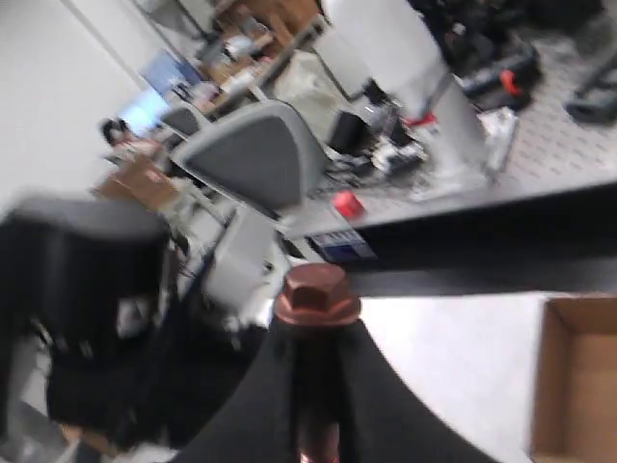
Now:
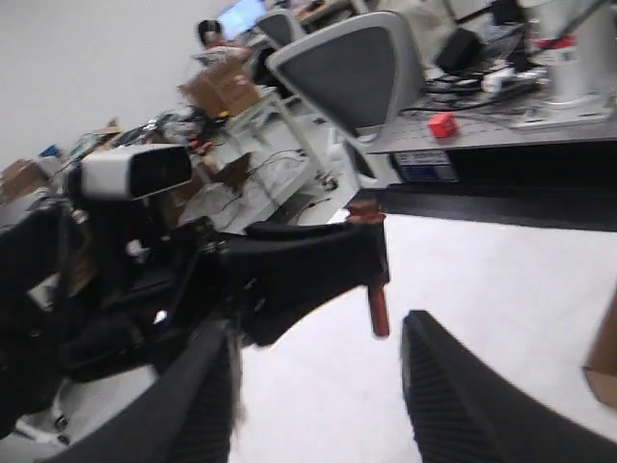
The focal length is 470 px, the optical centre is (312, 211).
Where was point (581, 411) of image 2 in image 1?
out of view
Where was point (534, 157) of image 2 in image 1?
[435, 225]
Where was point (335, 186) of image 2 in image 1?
[271, 269]
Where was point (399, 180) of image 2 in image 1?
[323, 260]
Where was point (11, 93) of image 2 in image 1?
out of view
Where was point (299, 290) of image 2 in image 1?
moved
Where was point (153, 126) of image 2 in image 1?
hidden
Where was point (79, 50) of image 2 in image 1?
out of view
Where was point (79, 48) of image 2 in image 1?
out of view
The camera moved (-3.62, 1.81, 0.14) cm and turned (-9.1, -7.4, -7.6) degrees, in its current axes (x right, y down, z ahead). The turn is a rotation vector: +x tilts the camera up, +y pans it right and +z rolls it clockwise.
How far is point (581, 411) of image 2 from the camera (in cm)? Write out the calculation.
In image 1: out of view, so can't triangulate
Depth ≈ 40.6 cm
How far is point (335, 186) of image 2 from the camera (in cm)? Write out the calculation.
In image 1: (271, 269)
Lens distortion: small
With the camera's turn undone = (271, 269) rotated by (9.1, 7.4, 7.6) degrees = (330, 192)
Shift in y = 192 - 186 = 6 px, too small to triangulate
Depth ≈ 268.4 cm
